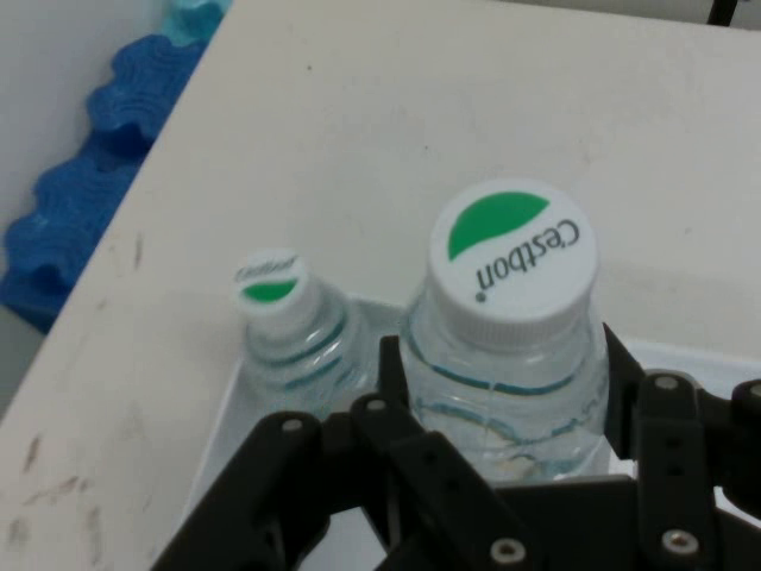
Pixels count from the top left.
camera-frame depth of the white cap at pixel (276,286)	0.27 m
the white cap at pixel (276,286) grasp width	0.03 m
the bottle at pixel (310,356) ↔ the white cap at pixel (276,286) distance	0.04 m
